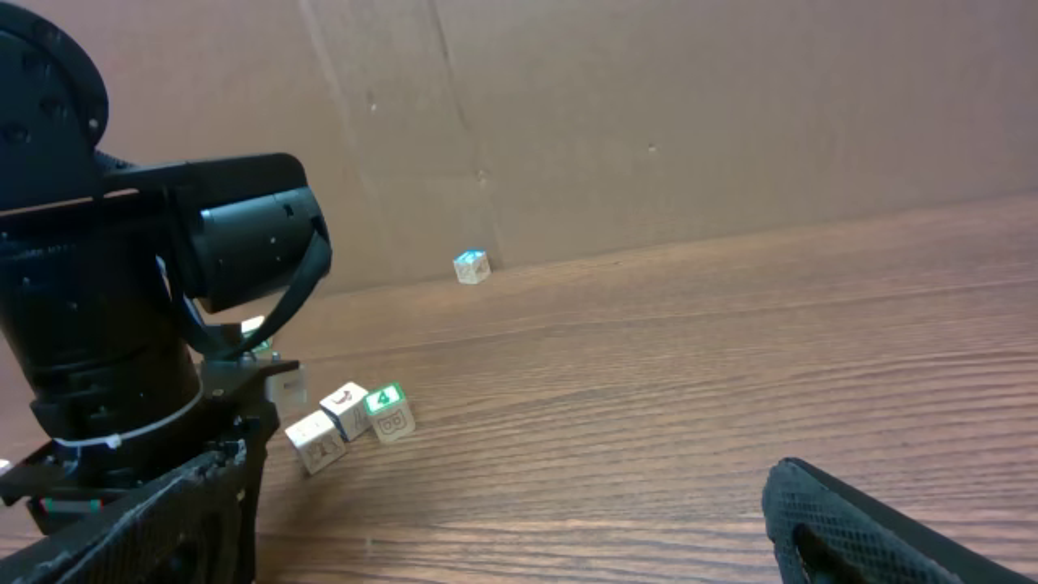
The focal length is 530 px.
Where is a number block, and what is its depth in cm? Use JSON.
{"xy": [386, 406], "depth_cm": 39.5}
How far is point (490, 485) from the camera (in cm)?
34.0
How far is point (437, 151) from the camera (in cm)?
60.4
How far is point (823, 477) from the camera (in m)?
0.083
